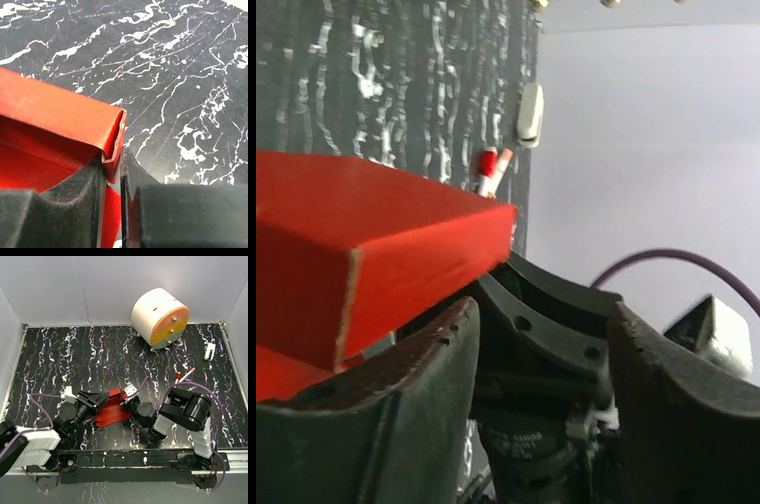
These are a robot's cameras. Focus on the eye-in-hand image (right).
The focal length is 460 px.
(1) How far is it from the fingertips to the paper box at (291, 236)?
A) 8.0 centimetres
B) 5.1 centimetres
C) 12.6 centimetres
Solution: A
